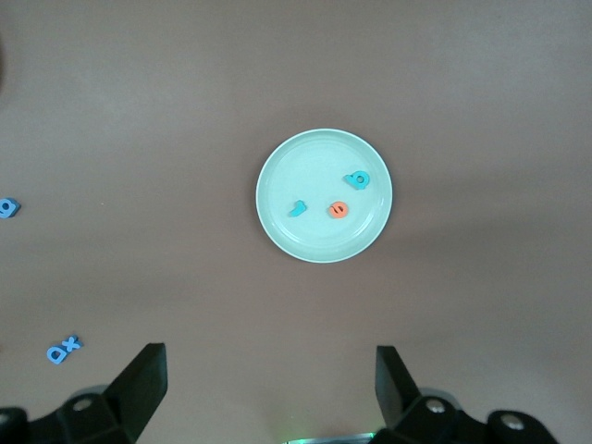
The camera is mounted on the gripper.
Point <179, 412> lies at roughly 64.7 centimeters from the camera.
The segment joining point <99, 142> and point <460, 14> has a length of 53.9 centimeters.
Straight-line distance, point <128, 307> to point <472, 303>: 57.2 centimeters.
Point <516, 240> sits 56.3 centimeters from the camera.
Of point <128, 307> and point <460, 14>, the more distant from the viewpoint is point <128, 307>.
